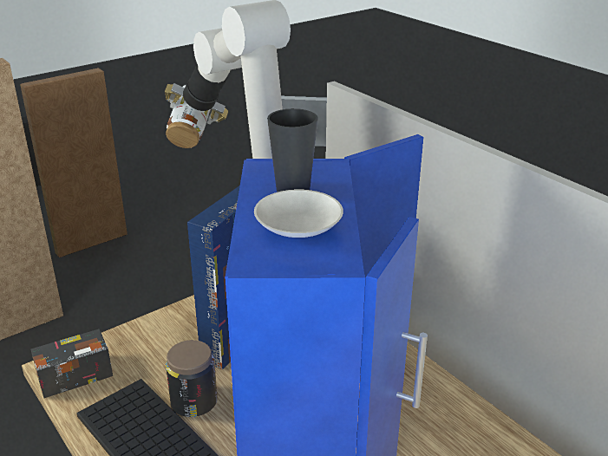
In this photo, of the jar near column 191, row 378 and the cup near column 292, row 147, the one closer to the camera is the cup.
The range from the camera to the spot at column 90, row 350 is 1.31 m.
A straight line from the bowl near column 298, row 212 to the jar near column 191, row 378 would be 0.42 m long.
